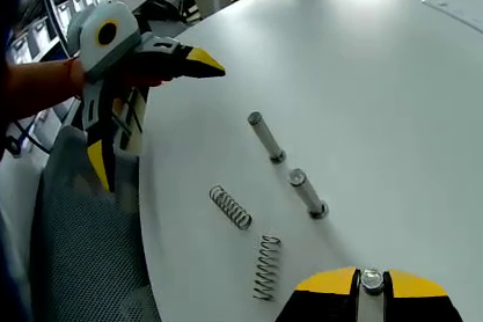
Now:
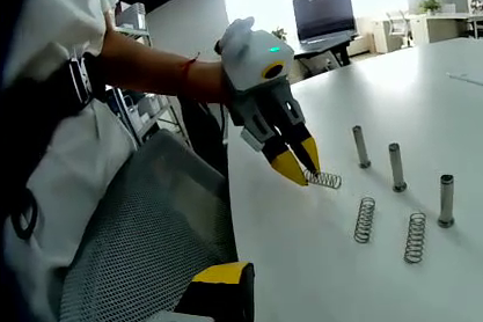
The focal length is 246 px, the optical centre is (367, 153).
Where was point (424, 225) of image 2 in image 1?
hidden
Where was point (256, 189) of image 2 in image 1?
[162, 184]
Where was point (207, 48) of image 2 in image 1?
out of view
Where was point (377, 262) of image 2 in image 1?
out of view
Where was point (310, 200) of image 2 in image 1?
[212, 215]
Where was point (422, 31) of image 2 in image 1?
out of view
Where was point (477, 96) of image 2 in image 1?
[459, 43]
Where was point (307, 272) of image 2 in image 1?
out of view
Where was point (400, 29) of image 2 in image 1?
out of view
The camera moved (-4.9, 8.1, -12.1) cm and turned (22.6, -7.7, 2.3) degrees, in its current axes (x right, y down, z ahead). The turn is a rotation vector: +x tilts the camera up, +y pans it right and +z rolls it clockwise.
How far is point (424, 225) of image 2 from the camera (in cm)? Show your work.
Match in image 1: hidden, so can't triangulate
Estimated depth ≈ 23.3 cm
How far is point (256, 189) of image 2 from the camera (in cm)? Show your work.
Match in image 1: (162, 184)
Lens distortion: too large to triangulate
Estimated depth ≈ 33.8 cm
